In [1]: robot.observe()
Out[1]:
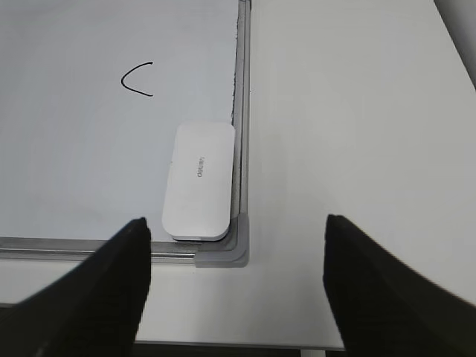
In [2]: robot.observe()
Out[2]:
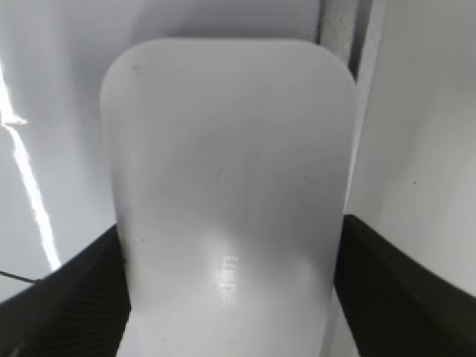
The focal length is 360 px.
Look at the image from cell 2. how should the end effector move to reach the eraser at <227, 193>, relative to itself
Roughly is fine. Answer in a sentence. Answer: Seen from the gripper's frame, the fingertips reach the eraser at <227, 193> by moving 0.00 m left, 0.03 m up and 0.02 m back.
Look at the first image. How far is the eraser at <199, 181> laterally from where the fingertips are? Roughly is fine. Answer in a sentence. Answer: I need to move sideways to line up with the eraser at <199, 181>, and the move is 0.03 m left.
